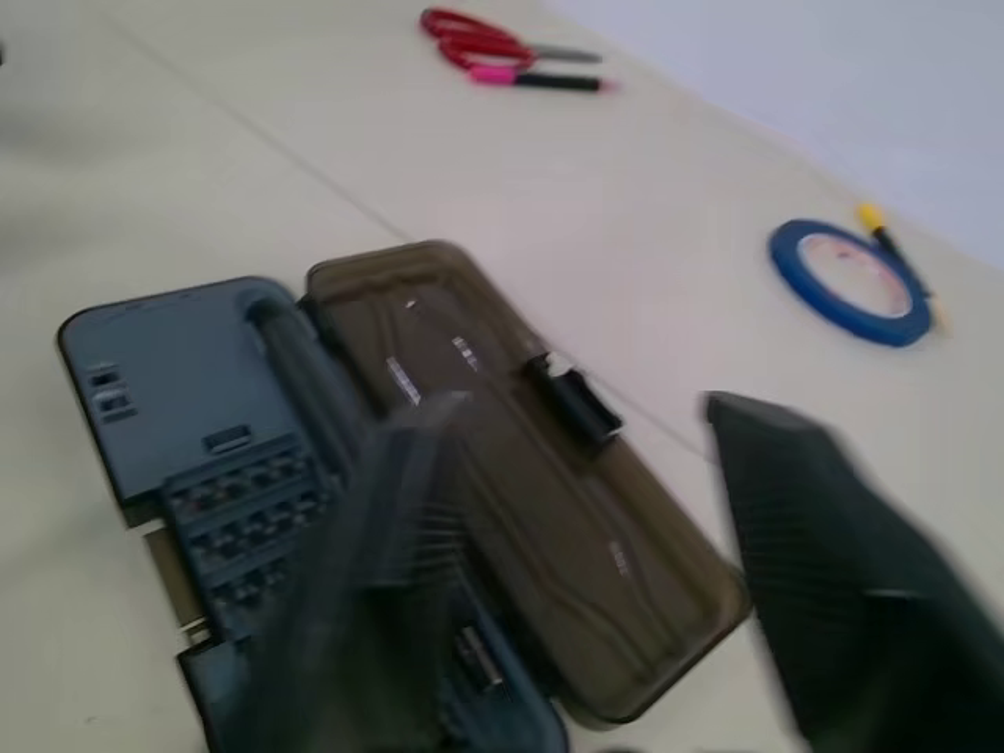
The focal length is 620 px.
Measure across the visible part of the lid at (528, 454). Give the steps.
Physical size ≈ 21.3 cm
Opposite edges: (392, 250), (678, 678)
Apparent size = √((678 − 392)² + (678 − 250)²) = 515 px
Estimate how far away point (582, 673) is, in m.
0.187
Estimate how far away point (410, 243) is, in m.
0.303
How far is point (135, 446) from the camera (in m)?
0.187
